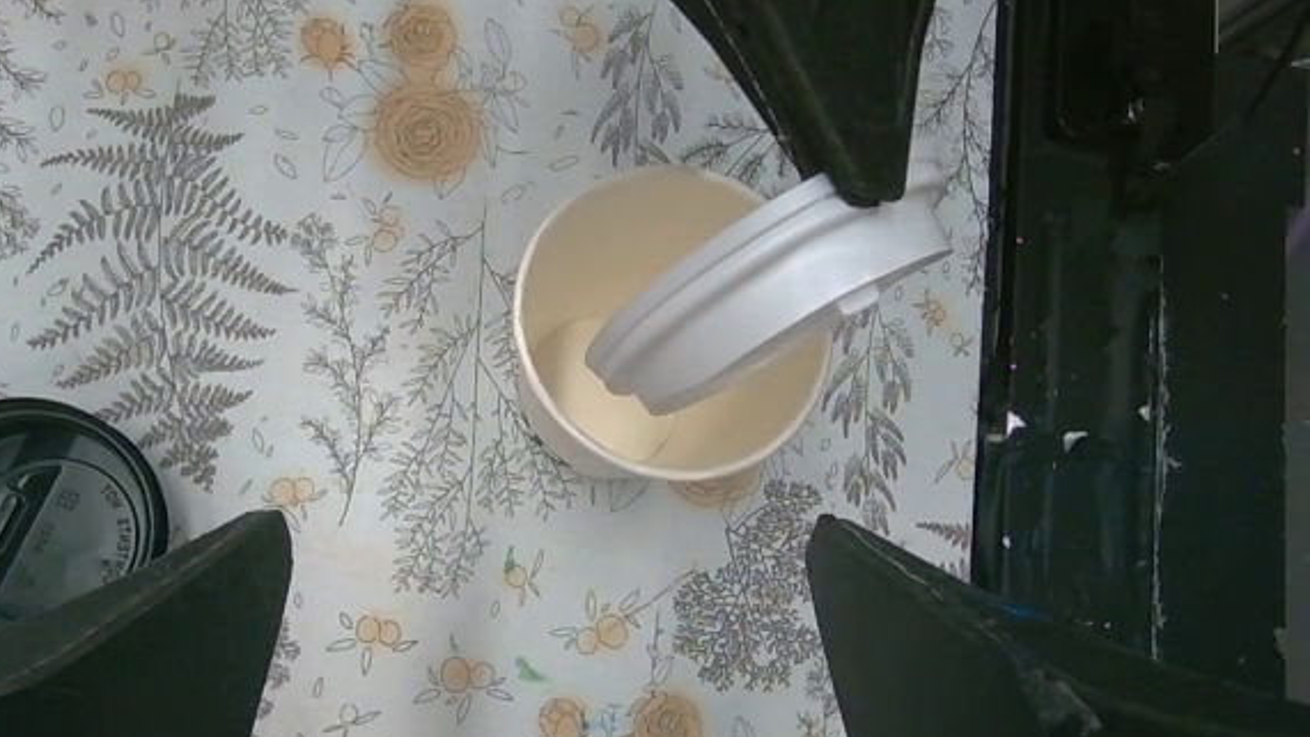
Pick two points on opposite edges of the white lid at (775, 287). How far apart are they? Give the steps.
Real size ≈ 2.6 cm
Edges: (737, 220), (803, 335)
Size in the image = √((803 - 737)² + (335 - 220)²) = 133 px
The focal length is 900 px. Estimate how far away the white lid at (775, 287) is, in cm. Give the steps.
Distance from the camera = focal length · real size / size in the image = 900 · 2.6 / 133 = 17.6 cm
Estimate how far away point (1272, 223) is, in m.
0.381
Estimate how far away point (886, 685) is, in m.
0.116
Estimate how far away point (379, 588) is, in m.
0.339
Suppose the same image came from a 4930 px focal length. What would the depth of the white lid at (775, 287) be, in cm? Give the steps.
Distance from the camera = focal length · real size / size in the image = 4930 · 2.6 / 133 = 96.4 cm
